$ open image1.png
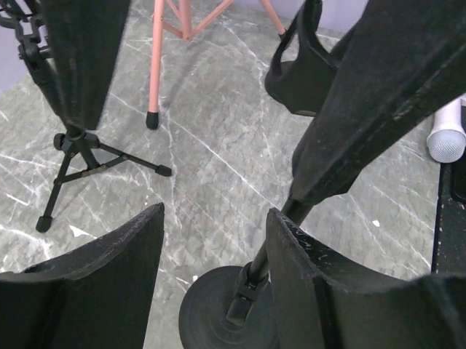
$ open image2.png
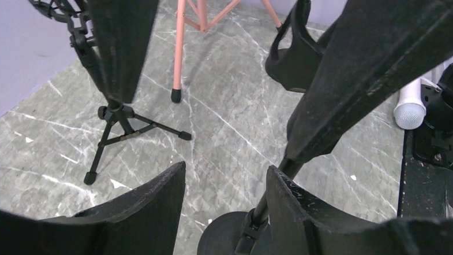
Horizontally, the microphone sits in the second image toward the right.
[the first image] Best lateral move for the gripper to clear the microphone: left.
